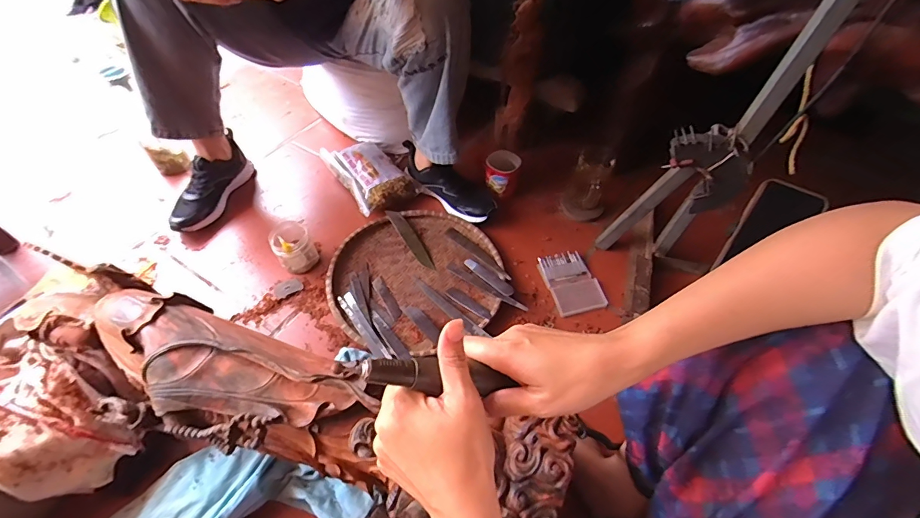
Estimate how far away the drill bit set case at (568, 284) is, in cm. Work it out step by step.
Edges: (556, 253), (584, 312)
True size ≈ 13.0 cm
Size in the image = √((584 − 556)² + (312 − 253)²) = 65 px
Focal length ≈ 420 px
Distance = focal length × true size / size in the image = 420 × 13.0 / 65 = 84.0 cm
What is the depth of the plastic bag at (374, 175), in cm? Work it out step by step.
Edges: (320, 150), (417, 193)
True size ≈ 24.6 cm
Size in the image = √((417 − 320)² + (193 − 150)²) = 106 px
Distance = focal length × true size / size in the image = 420 × 24.6 / 106 = 97.5 cm
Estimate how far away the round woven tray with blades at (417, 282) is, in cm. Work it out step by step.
Edges: (325, 280), (511, 280)
True size ≈ 36.7 cm
Size in the image = 511 − 325 = 186 px
Distance = focal length × true size / size in the image = 420 × 36.7 / 186 = 82.9 cm
